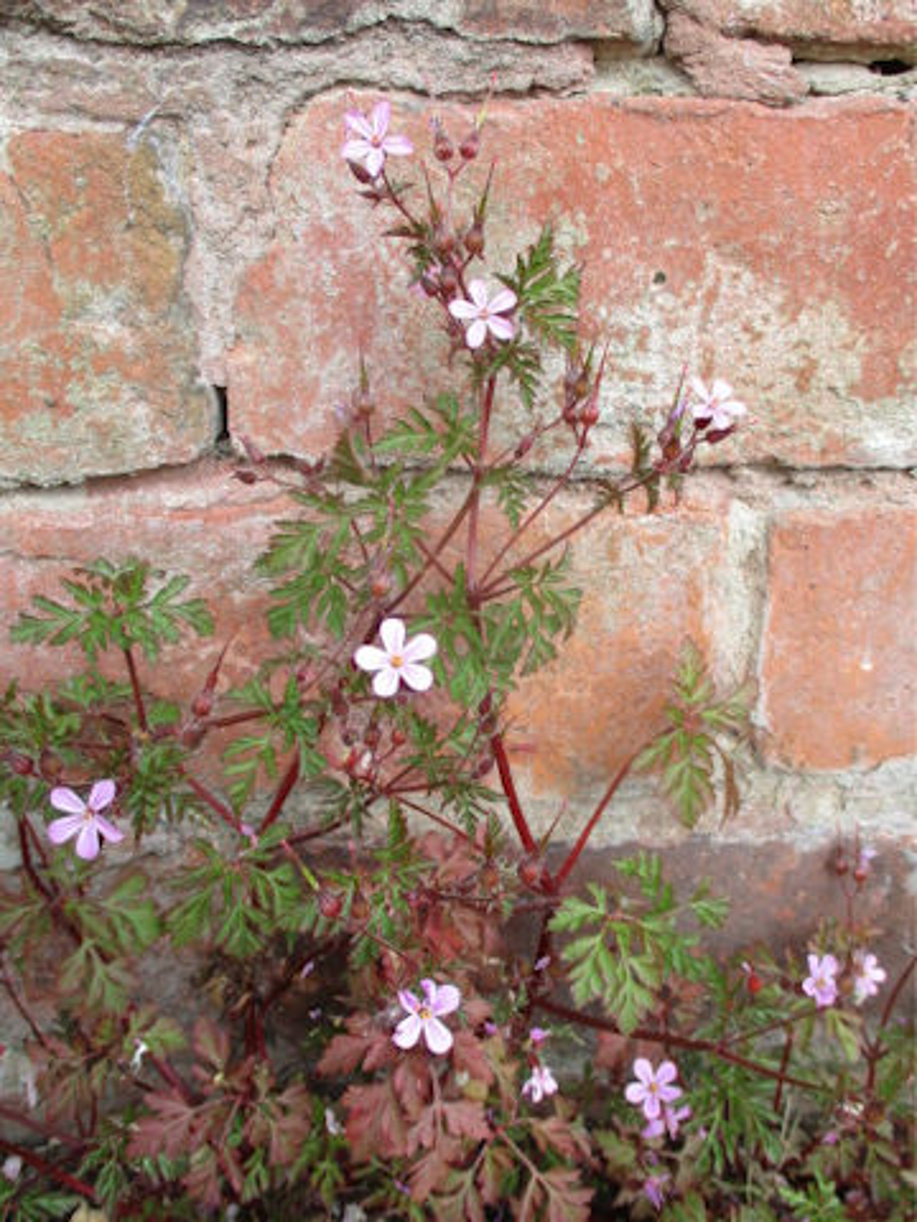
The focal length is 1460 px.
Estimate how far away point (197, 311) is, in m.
0.277
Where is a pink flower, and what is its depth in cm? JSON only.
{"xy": [398, 658], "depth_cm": 24.7}
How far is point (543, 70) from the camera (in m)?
0.273
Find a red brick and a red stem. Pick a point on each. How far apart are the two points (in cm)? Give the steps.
Red brick: at (617, 642), depth ~ 30.8 cm
Red stem: at (676, 1042), depth ~ 29.2 cm
Gap in the image plane ~ 8.0 cm
Depth gap = 30.8 - 29.2 = 1.6 cm
Straight-line distance = sqrt(gap in the image plane**2 + depth gap**2) = sqrt(8.0**2 + 1.6**2) = 8.2 cm
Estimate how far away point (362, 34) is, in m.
0.266
